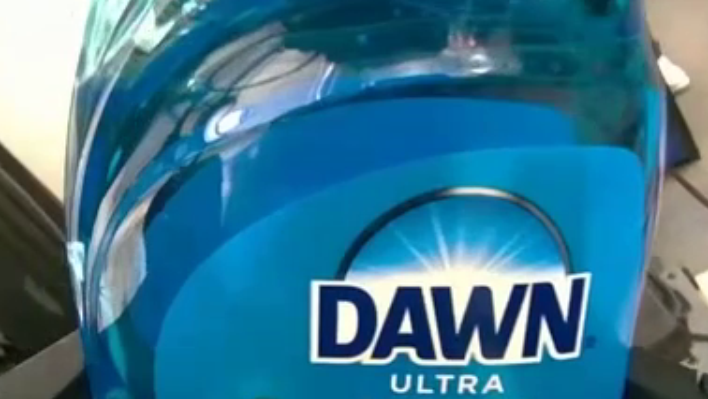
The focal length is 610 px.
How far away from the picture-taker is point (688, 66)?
2626 mm

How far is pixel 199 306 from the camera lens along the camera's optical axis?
6.5 centimetres

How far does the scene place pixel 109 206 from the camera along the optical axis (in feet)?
0.217

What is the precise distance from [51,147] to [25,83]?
38.3 centimetres

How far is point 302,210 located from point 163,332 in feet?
0.070

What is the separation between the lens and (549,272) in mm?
66

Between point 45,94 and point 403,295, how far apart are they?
12.314 ft

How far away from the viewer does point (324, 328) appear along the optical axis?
2.54 inches

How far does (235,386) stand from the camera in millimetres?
66

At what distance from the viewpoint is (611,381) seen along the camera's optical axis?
0.236 ft

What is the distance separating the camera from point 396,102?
62 millimetres

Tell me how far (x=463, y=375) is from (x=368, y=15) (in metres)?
0.039

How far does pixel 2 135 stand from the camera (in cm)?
335.2

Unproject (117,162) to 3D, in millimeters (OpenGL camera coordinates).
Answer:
(-27, 4, -66)

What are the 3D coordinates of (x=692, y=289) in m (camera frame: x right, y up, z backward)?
(0.360, -0.098, -0.694)

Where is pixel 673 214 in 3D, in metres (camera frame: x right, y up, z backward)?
(0.986, -0.050, -2.021)

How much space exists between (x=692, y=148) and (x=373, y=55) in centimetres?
234.0

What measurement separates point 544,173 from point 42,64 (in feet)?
12.260
